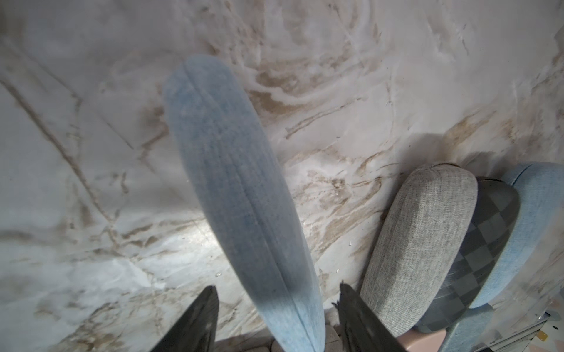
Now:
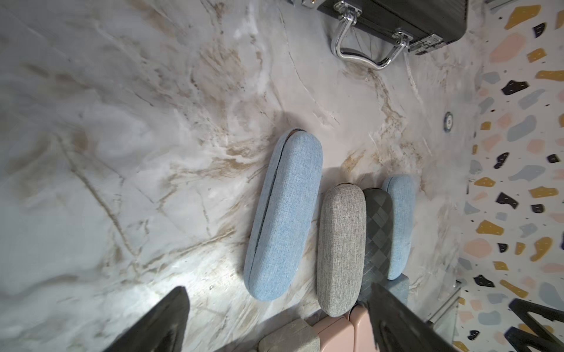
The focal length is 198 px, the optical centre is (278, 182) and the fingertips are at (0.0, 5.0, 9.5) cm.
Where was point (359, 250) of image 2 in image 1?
[442, 271]
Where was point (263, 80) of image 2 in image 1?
out of view
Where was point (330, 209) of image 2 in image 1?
[413, 202]
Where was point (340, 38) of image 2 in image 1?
out of view
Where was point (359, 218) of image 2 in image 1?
[459, 226]
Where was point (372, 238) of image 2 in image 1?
[466, 255]
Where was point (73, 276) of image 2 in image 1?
[25, 234]
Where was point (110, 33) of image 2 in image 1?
out of view
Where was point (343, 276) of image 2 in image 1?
[406, 300]
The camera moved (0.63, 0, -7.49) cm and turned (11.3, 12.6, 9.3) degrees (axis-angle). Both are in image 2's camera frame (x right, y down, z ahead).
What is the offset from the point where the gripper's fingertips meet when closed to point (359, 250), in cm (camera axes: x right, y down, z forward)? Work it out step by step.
In image 1: (442, 271)
Lens distortion: small
Corrected for the turn = (442, 271) rotated by (-11.3, -12.6, -9.3) degrees = (404, 280)
Shift in x = 404 - 359 = 45 px
Pixels from centre = 404 - 278 = 126 px
Depth = (focal length * move right - pixels from centre * move ahead) / shift = (198 * 0.63 - 126 * (-7.49)) / 45 = (124.74 - (-943.74)) / 45 = 1068.48 / 45 = 23.7 cm
Right of the camera ≈ 9.8 cm
Down from the camera ≈ 7.7 cm
Offset = (right, down, depth) - fingertips = (9.8, 7.7, 23.7) - (0.0, 5.0, 9.5) = (9.8, 2.7, 14.2) cm
Would the fingertips close on that exact spot? no
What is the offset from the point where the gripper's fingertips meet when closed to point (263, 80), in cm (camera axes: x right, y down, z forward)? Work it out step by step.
In image 1: out of view, so can't triangulate
Estimated depth ≈ 18.9 cm
Right of the camera ≈ -1.5 cm
Down from the camera ≈ -9.2 cm
Offset = (right, down, depth) - fingertips = (-1.5, -9.2, 18.9) - (0.0, 5.0, 9.5) = (-1.5, -14.2, 9.4) cm
Would the fingertips close on that exact spot? no
